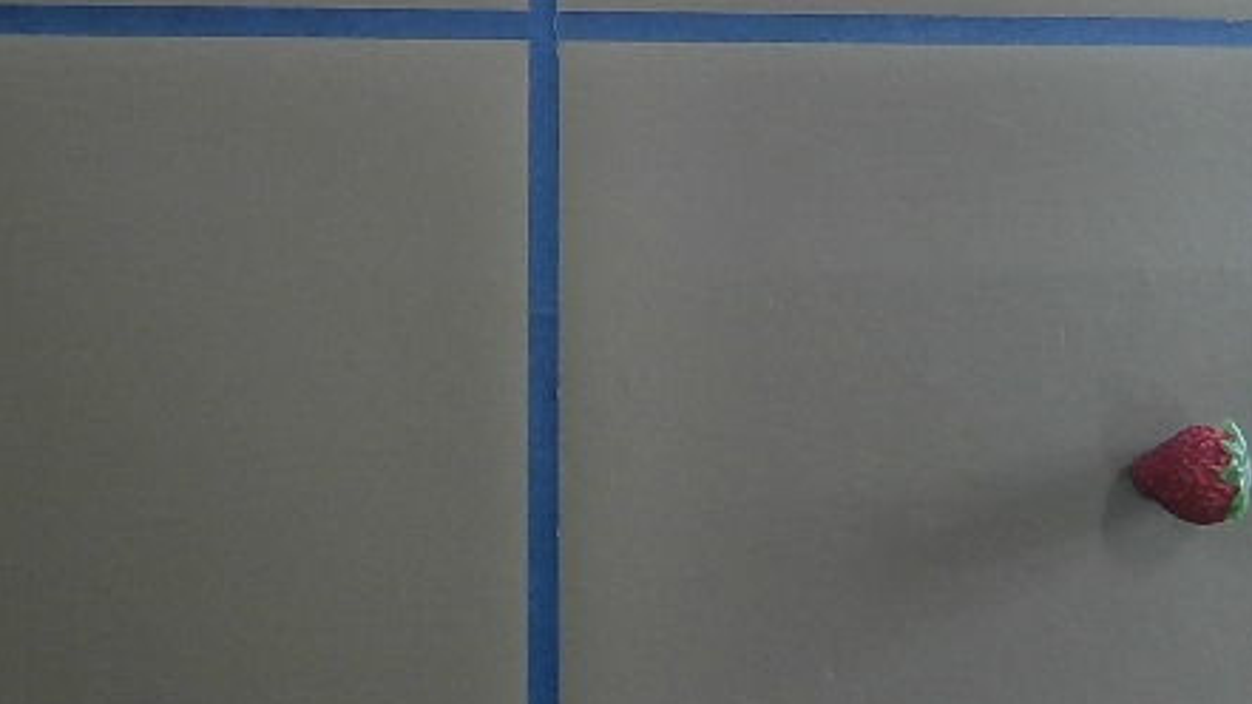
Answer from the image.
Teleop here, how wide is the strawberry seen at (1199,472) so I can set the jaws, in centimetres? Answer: 3.4 cm.
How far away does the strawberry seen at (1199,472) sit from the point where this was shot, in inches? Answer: 16.4 in.
